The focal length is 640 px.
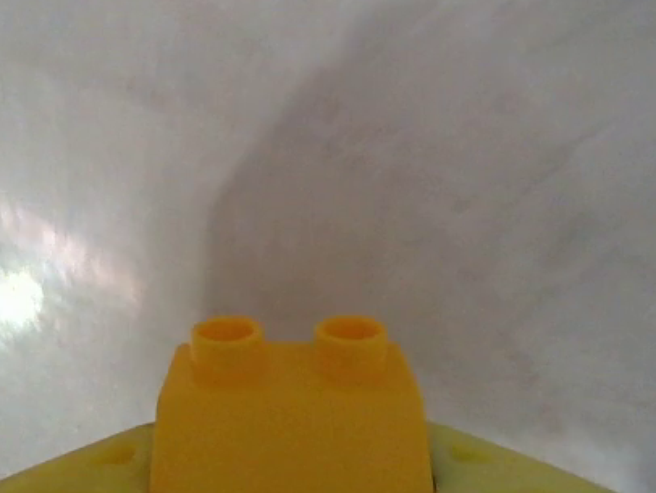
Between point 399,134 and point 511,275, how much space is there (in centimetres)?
3.2

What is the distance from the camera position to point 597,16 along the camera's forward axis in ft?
0.33

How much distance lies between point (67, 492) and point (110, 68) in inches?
2.48

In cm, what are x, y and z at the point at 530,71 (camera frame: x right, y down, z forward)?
(3.2, -2.8, 10.2)

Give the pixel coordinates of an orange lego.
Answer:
(288, 463)

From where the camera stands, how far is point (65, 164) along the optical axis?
102mm

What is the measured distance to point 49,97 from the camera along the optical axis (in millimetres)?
99

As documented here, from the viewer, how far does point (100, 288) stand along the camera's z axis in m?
0.11

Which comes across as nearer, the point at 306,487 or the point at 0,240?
the point at 306,487

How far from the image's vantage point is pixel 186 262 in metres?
0.11

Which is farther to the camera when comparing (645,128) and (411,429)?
(645,128)

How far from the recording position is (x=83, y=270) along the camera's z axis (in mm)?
108

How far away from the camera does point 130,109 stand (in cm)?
10.0

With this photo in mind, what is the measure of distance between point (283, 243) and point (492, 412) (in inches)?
1.97

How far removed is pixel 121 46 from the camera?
97 mm

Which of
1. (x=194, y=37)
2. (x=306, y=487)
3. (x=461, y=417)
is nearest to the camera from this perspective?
(x=306, y=487)

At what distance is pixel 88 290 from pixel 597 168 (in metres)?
0.09

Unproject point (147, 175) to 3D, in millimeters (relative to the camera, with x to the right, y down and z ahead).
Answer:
(-30, -12, 103)
